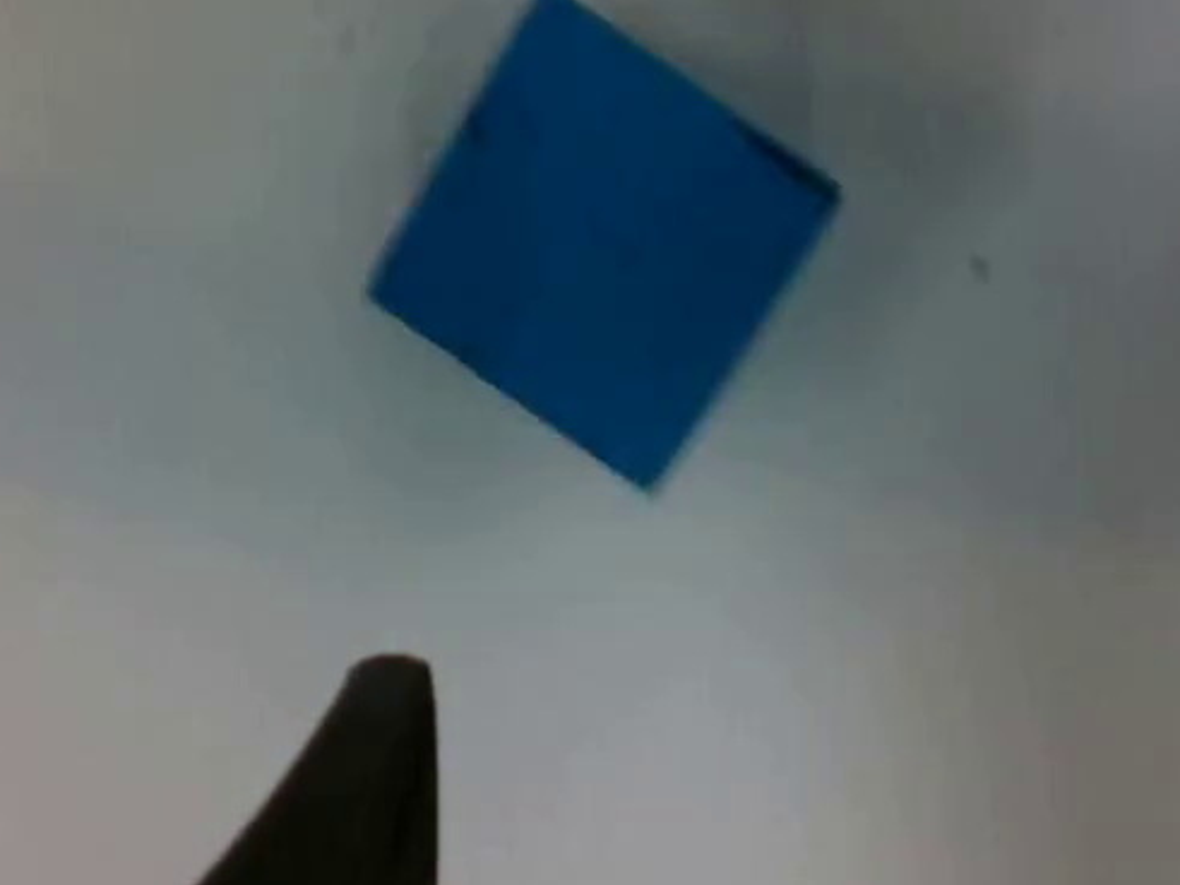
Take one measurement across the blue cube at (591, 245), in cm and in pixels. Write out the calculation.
Physical size: about 5.3 cm
Endpoints: (495, 387), (700, 88)
Apparent size = sqrt((700 - 495)^2 + (387 - 88)^2) = 363 px
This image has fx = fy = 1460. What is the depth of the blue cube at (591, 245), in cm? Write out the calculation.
Depth = focal length * physical size / apparent size = 1460 * 5.3 / 363 = 21.3 cm
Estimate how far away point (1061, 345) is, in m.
0.245
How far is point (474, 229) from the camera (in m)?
0.214
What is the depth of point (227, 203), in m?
0.262
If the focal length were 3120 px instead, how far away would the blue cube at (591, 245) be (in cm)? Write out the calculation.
Depth = focal length * physical size / apparent size = 3120 * 5.3 / 363 = 45.6 cm
